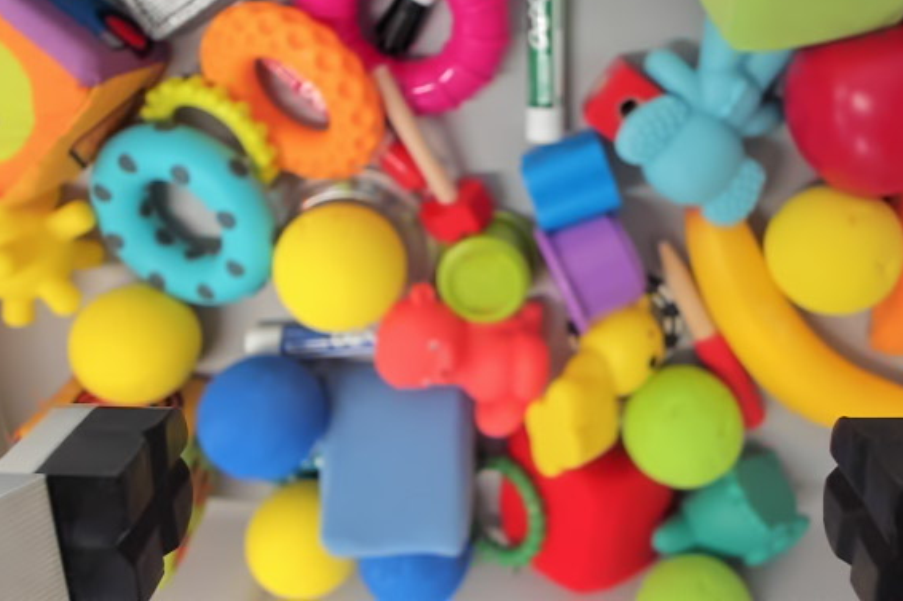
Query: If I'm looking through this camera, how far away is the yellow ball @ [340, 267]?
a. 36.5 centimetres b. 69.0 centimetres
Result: a
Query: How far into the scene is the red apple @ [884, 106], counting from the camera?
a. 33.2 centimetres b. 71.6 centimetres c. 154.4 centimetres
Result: a
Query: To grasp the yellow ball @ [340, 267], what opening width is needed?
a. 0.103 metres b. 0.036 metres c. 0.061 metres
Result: c
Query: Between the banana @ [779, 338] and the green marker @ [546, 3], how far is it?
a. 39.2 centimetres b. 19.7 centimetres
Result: b
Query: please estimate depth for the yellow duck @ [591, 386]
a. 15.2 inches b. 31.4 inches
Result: a
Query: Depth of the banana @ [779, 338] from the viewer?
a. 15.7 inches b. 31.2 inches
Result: a
